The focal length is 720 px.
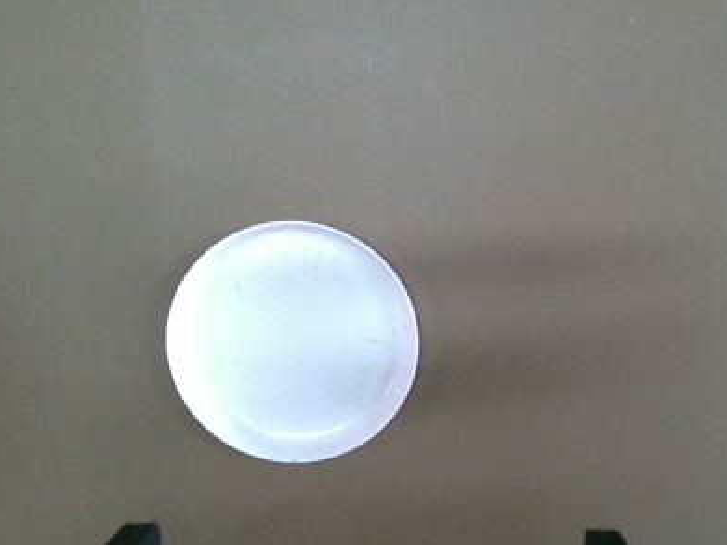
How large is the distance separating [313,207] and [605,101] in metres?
0.229

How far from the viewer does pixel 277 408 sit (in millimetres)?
560

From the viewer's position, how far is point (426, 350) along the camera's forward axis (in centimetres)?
55.3

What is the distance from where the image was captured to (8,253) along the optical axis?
0.551 meters

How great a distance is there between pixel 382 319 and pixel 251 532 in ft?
0.675

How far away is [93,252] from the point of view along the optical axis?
549mm

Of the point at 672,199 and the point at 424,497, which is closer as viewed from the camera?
the point at 672,199

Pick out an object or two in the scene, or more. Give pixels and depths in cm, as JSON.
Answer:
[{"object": "pink plate", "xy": [294, 343], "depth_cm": 55.3}]

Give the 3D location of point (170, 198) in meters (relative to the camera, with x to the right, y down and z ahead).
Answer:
(-0.140, -0.054, 0.540)

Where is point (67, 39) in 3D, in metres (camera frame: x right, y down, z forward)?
(-0.206, -0.163, 0.524)

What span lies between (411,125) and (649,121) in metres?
0.177

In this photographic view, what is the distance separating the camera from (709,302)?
539mm

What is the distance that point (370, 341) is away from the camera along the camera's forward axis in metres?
0.550

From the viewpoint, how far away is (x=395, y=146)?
528mm

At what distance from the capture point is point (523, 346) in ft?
1.806

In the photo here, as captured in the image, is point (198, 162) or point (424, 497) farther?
point (424, 497)

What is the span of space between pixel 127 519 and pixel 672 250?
477mm
